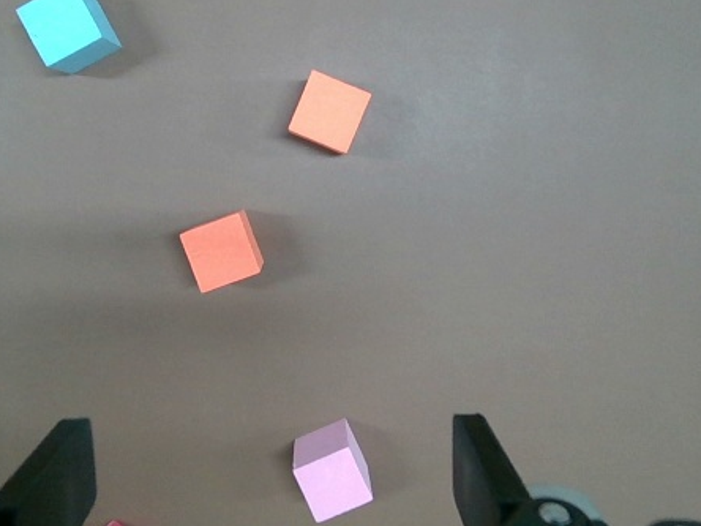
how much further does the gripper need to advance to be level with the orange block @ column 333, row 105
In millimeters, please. 409
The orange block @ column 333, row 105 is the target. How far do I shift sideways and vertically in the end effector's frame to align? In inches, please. right by 1.3 / up by 4.0
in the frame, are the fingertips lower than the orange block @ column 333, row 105 yes
